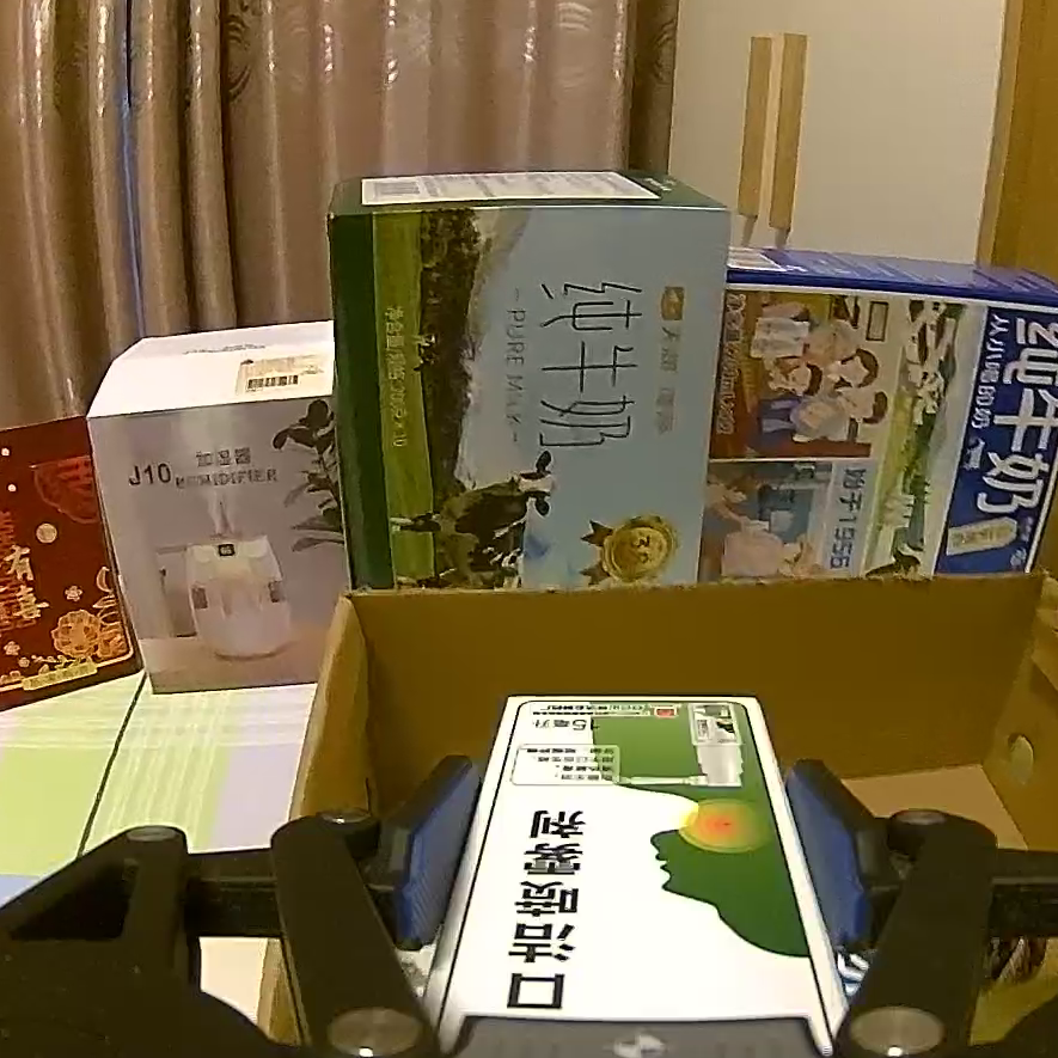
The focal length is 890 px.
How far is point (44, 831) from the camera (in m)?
0.37
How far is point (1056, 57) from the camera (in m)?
0.55
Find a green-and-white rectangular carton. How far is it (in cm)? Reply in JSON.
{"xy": [524, 328], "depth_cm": 43.1}
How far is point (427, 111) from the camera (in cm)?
114.2
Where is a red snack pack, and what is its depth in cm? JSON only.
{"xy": [18, 511], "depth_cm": 40.2}
